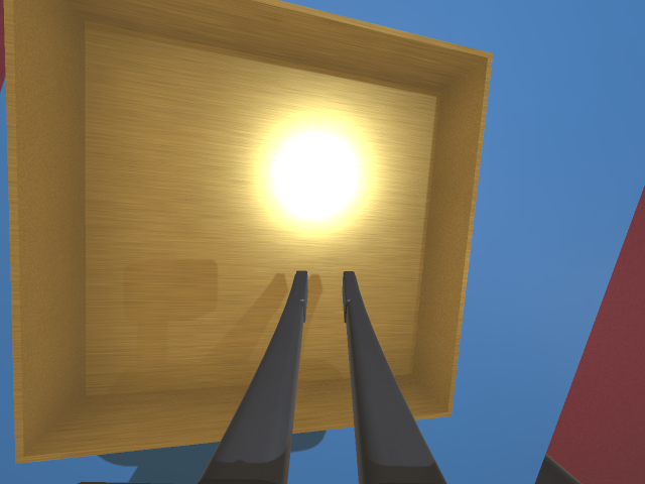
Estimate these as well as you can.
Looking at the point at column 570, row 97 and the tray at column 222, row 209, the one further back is the point at column 570, row 97.
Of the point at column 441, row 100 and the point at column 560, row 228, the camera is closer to the point at column 441, row 100.
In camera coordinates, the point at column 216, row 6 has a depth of 140 mm.
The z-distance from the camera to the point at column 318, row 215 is 199 mm.
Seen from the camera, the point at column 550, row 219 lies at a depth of 250 mm.
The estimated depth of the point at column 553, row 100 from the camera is 238 mm.
